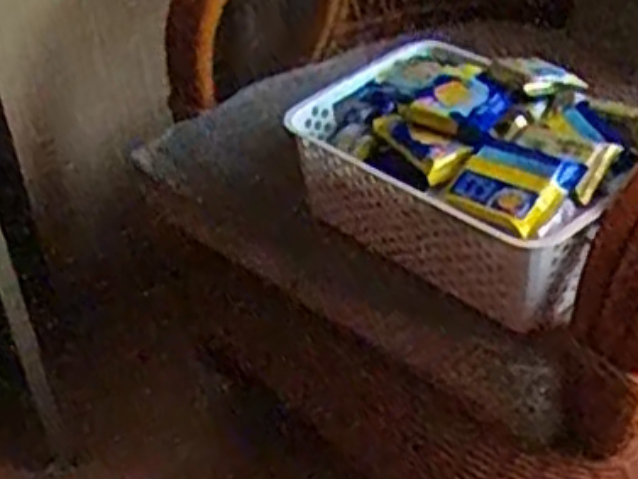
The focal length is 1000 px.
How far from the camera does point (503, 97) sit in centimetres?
90.2

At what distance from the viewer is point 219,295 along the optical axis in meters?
1.275

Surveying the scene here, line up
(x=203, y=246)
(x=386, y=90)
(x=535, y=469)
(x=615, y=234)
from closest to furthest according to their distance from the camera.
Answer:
(x=615, y=234) < (x=535, y=469) < (x=386, y=90) < (x=203, y=246)

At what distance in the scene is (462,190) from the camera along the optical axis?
813 millimetres

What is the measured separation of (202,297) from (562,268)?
584 millimetres

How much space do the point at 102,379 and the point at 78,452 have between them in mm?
100

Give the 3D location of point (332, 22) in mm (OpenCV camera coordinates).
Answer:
(18, -291, 1359)

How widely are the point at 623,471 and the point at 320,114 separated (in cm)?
42.3

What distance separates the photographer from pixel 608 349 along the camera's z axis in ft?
2.645

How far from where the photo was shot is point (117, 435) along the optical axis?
51.11 inches

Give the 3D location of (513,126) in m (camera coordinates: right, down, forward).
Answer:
(0.169, -0.098, 0.884)

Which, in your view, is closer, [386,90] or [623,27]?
[386,90]

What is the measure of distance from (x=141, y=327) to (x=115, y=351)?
0.049 meters

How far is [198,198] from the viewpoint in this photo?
125.5 centimetres

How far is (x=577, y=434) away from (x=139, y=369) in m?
0.650

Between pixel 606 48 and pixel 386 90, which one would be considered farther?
pixel 606 48

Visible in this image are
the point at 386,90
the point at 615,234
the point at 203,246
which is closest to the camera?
the point at 615,234

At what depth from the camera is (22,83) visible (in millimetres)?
1436

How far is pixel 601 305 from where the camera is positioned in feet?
2.639

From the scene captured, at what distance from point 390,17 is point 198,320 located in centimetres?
48.4

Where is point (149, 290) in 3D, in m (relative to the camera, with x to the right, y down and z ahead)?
(-0.221, 0.066, 1.294)

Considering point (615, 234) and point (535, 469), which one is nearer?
point (615, 234)

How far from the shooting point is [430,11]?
139.2cm
